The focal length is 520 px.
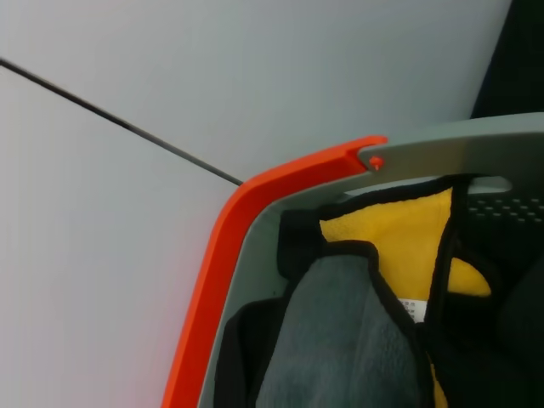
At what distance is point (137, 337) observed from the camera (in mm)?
325

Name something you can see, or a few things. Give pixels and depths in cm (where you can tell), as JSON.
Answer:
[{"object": "grey cloth", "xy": [340, 340]}, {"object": "towel", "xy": [400, 241], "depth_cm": 32.1}]

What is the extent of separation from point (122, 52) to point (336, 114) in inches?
6.71

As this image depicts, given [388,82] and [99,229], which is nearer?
[99,229]

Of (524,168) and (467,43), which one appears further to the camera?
(467,43)

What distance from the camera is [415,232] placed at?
0.32 meters

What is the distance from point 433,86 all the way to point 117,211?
0.30 metres

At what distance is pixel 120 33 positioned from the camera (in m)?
0.31

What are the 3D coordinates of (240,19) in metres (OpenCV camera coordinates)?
(-0.017, -0.129, 0.359)

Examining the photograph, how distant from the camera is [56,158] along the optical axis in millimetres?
299

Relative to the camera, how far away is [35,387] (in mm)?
294

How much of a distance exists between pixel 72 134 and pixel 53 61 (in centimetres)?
4.1

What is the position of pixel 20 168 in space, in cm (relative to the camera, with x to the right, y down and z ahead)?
(-13.6, -2.1, 28.9)

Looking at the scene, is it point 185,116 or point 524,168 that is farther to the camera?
point 185,116

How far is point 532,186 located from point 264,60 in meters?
0.19

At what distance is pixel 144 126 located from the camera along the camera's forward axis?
0.32 meters

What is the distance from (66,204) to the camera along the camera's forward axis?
0.30 metres

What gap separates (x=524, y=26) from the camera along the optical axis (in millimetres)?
472
